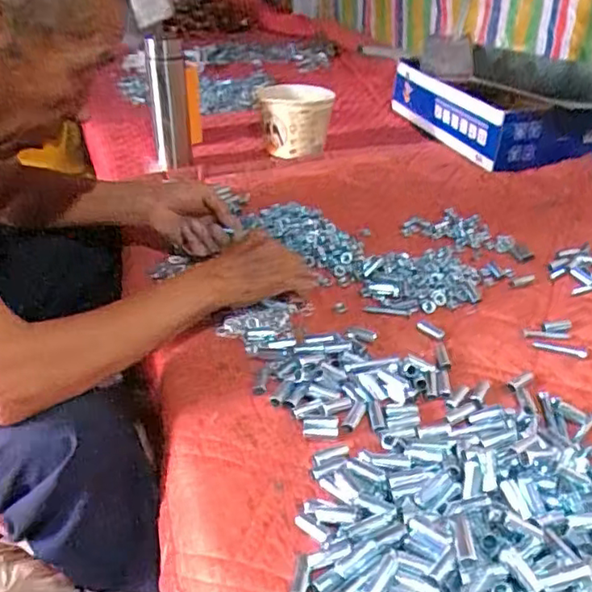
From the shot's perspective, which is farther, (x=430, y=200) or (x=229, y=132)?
(x=229, y=132)

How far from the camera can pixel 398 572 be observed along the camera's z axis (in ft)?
1.395

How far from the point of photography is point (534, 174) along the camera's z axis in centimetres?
109.6

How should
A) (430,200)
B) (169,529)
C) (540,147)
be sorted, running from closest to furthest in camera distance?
(169,529) < (430,200) < (540,147)

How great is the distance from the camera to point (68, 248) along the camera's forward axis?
34.67 inches

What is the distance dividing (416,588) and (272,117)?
2.903ft

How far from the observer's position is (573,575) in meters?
0.400

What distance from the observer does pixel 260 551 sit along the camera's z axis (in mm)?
471

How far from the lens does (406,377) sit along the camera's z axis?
0.621 metres

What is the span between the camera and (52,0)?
1.904 feet

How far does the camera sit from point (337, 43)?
1.967 meters

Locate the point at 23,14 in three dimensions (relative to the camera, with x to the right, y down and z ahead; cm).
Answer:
(-22.3, -23.1, 51.1)

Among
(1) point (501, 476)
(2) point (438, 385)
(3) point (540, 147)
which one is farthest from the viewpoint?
(3) point (540, 147)

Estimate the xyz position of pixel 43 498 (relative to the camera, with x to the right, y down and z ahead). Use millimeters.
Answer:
(-237, 190, 568)

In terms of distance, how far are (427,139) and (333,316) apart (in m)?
0.654

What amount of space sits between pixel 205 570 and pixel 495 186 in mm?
851

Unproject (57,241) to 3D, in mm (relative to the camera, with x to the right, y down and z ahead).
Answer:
(-338, -77, 873)

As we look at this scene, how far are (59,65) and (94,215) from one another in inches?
10.69

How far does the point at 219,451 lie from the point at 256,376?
107 mm

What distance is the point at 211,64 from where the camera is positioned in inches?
71.94

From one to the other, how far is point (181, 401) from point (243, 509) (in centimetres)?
14.7

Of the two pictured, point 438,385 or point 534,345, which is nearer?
point 438,385
